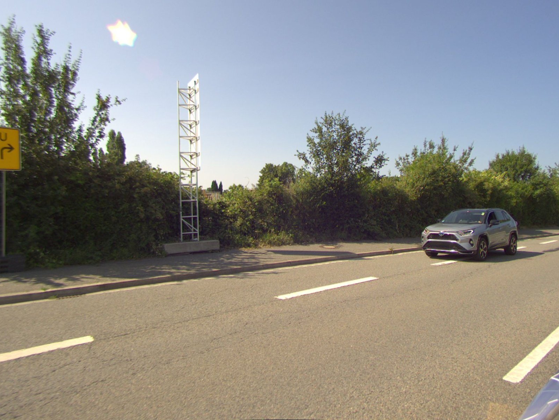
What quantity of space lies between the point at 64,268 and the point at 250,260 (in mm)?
4583

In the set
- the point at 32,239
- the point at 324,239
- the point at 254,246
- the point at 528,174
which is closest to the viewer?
the point at 32,239

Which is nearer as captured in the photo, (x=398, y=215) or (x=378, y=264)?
(x=378, y=264)

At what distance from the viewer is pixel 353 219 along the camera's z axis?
1596cm

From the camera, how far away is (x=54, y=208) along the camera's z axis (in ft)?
29.2

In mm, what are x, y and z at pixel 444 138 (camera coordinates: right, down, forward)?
(10479, -4398, 21882)

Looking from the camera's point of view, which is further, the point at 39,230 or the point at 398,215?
the point at 398,215

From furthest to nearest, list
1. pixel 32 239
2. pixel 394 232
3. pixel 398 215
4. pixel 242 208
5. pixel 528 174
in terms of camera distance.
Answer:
pixel 528 174 → pixel 398 215 → pixel 394 232 → pixel 242 208 → pixel 32 239

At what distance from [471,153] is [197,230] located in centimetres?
1758

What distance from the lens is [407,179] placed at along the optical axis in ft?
63.5

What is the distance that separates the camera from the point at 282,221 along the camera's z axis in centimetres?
1377

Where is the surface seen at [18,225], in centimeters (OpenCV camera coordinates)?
(-612, 35, 821)

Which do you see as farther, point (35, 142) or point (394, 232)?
point (394, 232)

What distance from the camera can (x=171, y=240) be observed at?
11.0 metres

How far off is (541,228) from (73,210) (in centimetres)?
3173

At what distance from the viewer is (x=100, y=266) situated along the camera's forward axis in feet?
28.7

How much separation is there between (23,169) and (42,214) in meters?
1.11

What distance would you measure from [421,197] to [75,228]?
656 inches

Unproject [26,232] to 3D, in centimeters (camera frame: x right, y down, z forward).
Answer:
(-614, 52, 849)

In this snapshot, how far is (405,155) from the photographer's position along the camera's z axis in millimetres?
22633

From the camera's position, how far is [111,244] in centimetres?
1003

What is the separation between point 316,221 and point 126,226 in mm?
7660

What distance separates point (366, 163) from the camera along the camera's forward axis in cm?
1627
